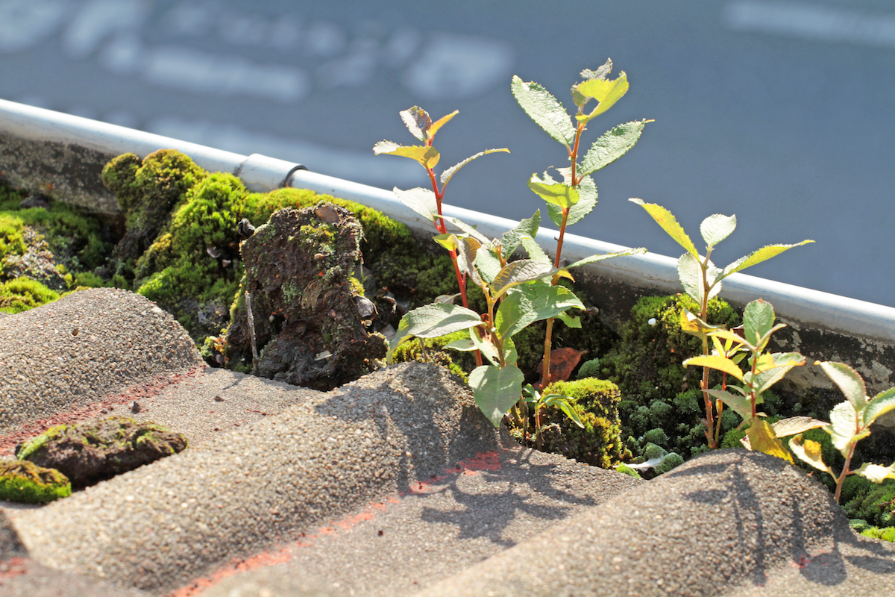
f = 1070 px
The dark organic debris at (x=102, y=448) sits 19.4 in from the camera.
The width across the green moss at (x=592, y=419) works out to 1.9 in.
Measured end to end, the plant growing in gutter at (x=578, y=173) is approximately 6.4 in.
